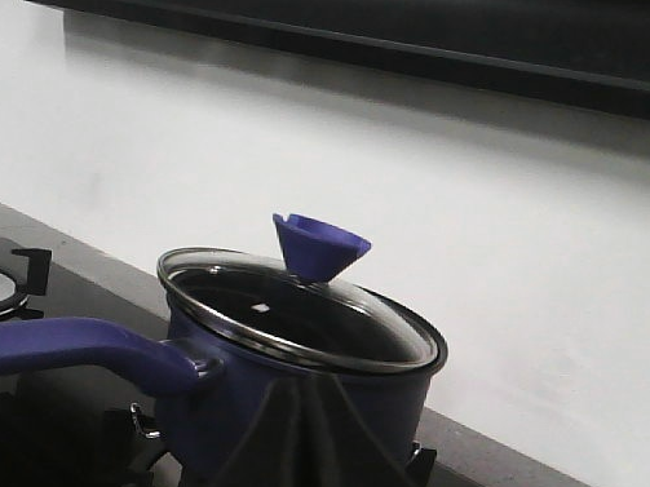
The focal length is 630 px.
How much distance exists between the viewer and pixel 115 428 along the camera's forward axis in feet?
1.443

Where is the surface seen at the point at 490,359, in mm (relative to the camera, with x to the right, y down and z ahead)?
(158, 112, 612)

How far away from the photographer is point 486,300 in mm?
609

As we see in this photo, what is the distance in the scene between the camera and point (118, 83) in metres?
0.857

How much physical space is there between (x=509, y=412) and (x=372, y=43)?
36.7 cm

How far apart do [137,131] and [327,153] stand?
0.301 meters

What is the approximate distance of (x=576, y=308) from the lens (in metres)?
0.567

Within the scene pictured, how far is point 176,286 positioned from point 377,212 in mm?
342

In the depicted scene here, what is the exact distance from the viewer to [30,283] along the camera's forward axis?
682 millimetres

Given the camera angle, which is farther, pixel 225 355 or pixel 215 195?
pixel 215 195

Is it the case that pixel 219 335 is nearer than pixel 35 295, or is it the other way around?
pixel 219 335

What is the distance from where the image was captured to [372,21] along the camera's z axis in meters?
0.594

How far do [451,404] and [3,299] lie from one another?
18.07 inches

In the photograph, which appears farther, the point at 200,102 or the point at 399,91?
the point at 200,102

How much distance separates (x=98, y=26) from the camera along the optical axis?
2.842 ft

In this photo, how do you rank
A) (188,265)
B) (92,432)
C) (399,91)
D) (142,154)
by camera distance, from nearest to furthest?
(188,265) < (92,432) < (399,91) < (142,154)

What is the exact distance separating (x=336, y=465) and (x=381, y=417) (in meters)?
0.256

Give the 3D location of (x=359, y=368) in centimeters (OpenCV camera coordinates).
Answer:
(1.7, 6.3, 31.7)

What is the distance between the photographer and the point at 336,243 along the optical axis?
373 millimetres

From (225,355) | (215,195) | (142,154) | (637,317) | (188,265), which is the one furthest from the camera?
(142,154)

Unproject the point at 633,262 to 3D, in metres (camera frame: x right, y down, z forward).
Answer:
(0.258, 0.016, 0.540)

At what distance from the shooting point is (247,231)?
757 millimetres

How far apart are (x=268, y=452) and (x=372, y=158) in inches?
23.30
